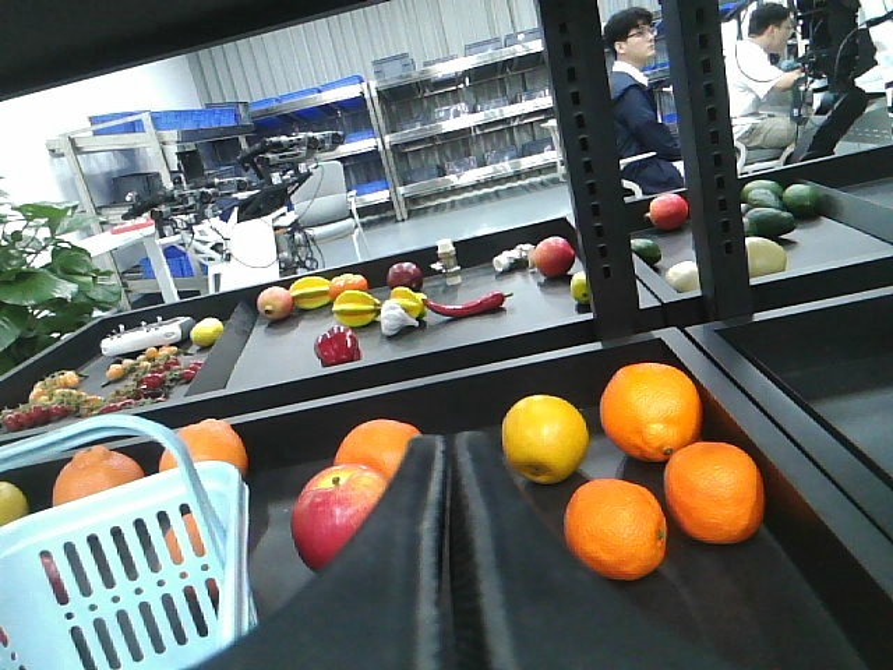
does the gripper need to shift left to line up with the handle yep
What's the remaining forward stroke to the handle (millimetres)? approx. 206 millimetres
